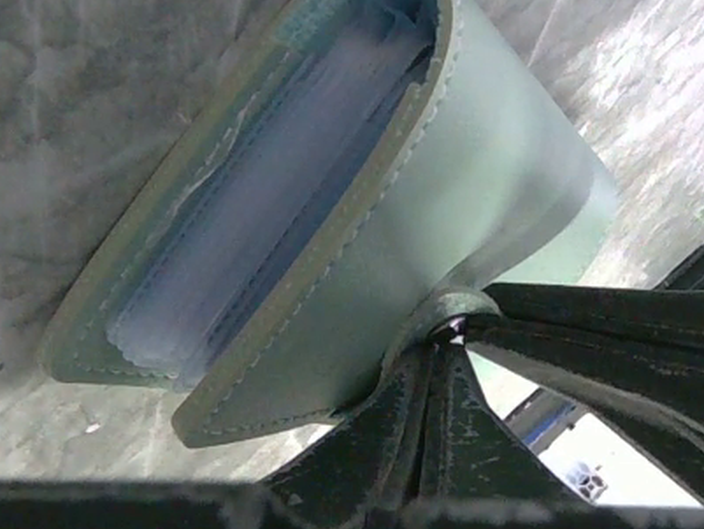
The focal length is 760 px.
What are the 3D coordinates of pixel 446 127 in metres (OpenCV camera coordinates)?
(0.013, -0.018, 0.099)

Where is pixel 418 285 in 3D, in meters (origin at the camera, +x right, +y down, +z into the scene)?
(0.011, 0.003, 0.122)

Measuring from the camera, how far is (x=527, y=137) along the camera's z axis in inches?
4.84

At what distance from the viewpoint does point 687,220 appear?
0.348 m

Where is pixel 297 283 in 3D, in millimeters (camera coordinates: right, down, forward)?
(-6, 2, 98)

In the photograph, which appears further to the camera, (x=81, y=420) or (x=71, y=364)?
(x=81, y=420)

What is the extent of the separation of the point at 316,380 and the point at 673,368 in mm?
55

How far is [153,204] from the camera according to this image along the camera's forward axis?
0.345 ft

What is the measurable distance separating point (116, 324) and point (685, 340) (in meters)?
0.085

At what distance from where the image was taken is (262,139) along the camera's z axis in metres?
0.109

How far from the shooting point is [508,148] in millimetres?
118

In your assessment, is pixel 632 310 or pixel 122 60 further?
pixel 632 310

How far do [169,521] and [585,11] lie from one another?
14.1 cm

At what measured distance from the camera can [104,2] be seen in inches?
3.30

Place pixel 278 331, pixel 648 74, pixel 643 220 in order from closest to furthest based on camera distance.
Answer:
pixel 278 331 → pixel 648 74 → pixel 643 220

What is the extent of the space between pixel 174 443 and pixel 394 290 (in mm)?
72

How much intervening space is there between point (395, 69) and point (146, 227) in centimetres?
4.0

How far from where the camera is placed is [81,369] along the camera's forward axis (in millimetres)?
117

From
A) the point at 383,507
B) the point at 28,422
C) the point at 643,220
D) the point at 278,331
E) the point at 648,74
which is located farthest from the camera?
the point at 643,220

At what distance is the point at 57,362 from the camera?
0.369 feet

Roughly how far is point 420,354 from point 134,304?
1.87 inches

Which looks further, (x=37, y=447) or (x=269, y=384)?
(x=37, y=447)

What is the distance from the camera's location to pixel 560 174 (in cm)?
14.3
